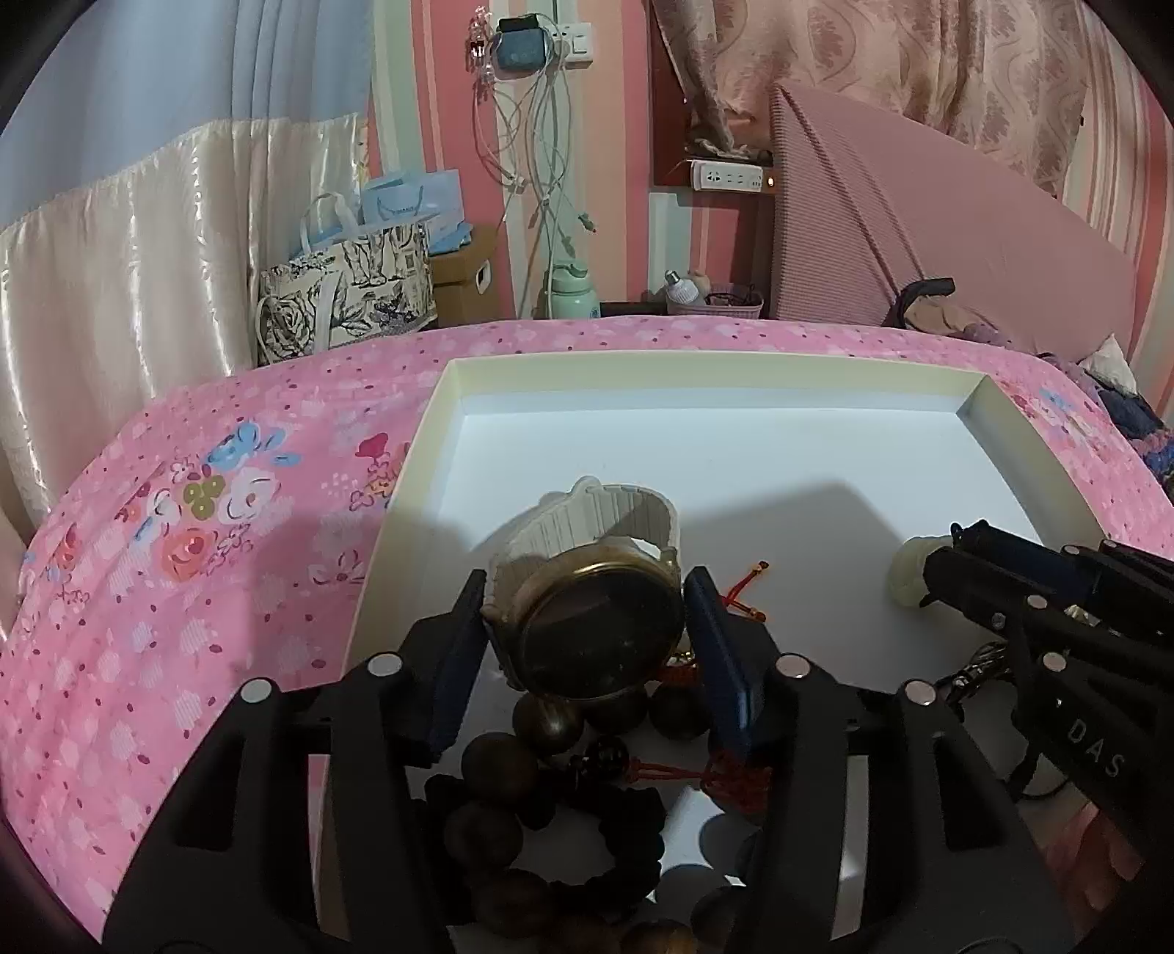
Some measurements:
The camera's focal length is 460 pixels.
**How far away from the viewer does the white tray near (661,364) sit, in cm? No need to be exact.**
~21 cm

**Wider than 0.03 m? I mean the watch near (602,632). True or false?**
True

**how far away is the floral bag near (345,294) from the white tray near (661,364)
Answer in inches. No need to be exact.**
~18 in

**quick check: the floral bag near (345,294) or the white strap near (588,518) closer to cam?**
The white strap

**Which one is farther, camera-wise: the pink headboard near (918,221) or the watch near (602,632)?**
The pink headboard

